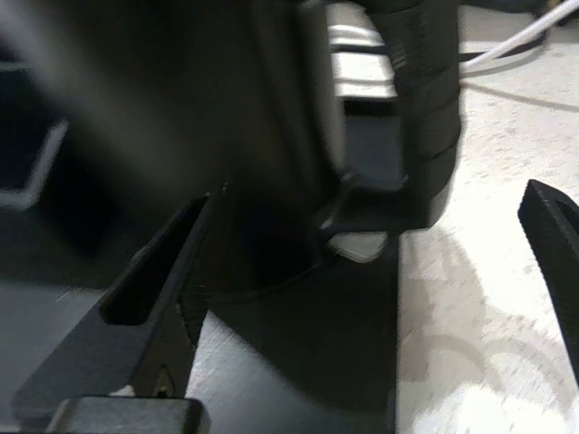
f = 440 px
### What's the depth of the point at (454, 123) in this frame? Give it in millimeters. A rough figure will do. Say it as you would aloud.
One hundred thirty-eight millimetres.

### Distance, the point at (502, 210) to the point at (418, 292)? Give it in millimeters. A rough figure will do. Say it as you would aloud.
Eighty-three millimetres.

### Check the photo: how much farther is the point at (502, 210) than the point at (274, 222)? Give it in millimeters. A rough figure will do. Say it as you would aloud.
Seventy-three millimetres.

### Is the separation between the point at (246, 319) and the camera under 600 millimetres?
Yes.

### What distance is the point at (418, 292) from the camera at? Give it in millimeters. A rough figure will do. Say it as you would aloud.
Two hundred fifty-two millimetres.

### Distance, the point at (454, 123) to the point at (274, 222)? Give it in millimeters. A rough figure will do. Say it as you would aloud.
Ninety-four millimetres.

